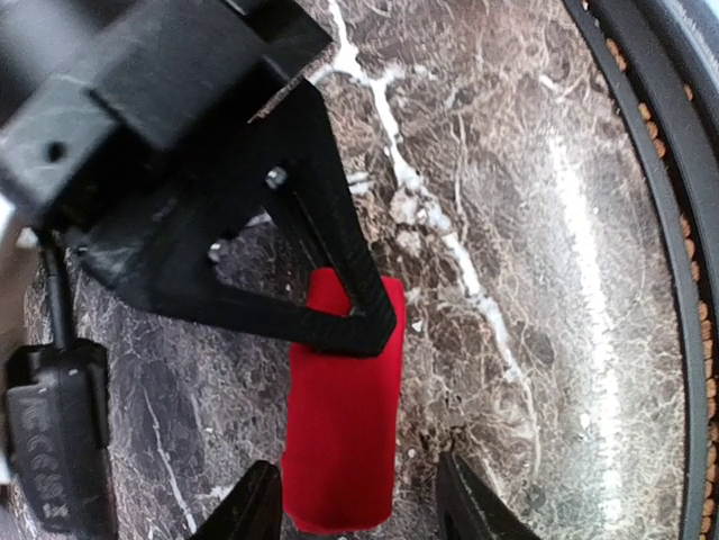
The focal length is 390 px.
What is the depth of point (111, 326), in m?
0.194
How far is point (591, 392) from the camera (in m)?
0.112
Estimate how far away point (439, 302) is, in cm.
13.6
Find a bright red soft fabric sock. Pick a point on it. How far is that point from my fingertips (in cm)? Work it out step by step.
Where the fingertips would meet: at (358, 472), depth ≈ 9.0 cm
Bright red soft fabric sock: at (338, 460), depth ≈ 10.6 cm
Forward = object depth - fingertip depth = 10.6 - 9.0 = 1.6 cm
Right of the fingertips ≈ -0.6 cm
Down from the fingertips ≈ 0.4 cm
Distance = √(forward² + right² + down²) = √(1.6² + (-0.6)² + 0.4²) = 1.8 cm
